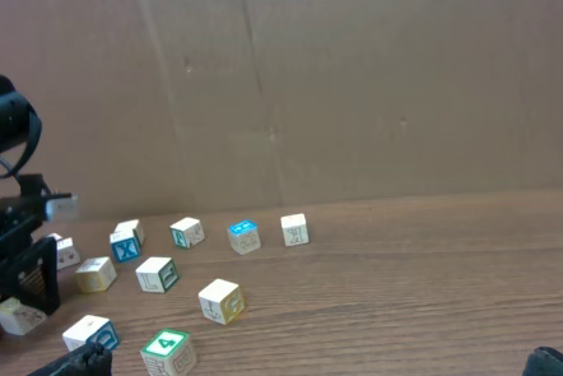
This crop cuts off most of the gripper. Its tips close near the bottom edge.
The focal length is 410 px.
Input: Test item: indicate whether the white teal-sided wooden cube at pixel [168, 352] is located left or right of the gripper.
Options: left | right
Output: left
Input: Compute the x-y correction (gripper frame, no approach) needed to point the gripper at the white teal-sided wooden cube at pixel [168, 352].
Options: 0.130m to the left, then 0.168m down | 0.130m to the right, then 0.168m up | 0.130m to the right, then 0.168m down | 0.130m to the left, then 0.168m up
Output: 0.130m to the left, then 0.168m down
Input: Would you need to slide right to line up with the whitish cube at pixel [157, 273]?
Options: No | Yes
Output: No
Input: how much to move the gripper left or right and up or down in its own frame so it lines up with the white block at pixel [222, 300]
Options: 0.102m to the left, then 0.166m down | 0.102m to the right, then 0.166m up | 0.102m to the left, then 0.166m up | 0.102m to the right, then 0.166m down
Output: 0.102m to the left, then 0.166m down
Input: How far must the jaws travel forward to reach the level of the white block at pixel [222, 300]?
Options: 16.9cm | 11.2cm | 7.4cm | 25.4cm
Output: 25.4cm
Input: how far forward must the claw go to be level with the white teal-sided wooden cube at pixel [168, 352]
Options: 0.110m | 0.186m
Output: 0.186m
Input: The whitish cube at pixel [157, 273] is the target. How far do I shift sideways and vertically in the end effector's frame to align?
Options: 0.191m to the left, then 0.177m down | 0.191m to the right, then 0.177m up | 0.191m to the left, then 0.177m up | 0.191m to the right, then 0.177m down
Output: 0.191m to the left, then 0.177m down
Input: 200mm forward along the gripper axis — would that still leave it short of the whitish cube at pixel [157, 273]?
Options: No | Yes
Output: Yes
